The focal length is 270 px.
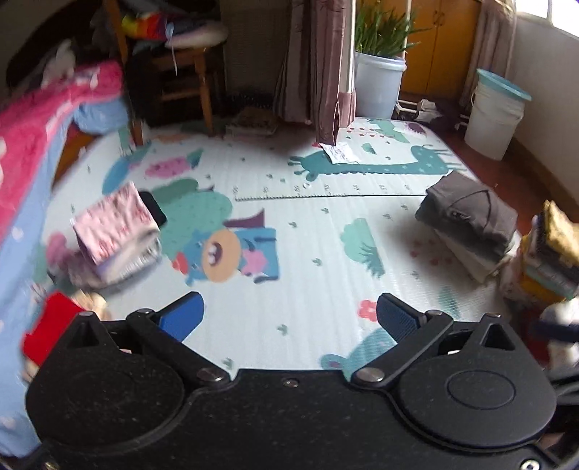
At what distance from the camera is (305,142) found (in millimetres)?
1106

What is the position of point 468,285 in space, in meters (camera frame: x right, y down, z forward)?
(0.484, 0.138, 0.603)

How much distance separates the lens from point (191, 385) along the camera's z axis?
5.9cm

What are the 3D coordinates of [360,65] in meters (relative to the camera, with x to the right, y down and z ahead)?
(0.360, -0.870, 1.147)

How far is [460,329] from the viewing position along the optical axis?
0.079 m

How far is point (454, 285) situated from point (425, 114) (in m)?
1.204

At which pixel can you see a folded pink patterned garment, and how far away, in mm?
(115, 231), 463 mm

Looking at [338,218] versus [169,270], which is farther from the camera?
[338,218]

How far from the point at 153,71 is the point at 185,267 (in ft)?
2.907

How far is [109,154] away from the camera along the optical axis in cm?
91.6

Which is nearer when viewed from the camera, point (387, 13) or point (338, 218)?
point (338, 218)

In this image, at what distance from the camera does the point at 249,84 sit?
1.327 m

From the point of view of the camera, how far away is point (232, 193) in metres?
0.855

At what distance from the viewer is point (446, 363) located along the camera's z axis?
62 mm

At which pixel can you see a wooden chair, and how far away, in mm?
[201,72], 931 mm

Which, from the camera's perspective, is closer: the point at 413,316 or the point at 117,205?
the point at 413,316

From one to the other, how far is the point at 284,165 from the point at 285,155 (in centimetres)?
7.7

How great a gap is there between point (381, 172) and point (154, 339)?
3.293 feet

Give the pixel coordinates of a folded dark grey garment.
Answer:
(470, 213)

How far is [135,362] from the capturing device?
0.199ft

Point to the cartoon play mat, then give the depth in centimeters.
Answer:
(318, 231), 74.3 centimeters
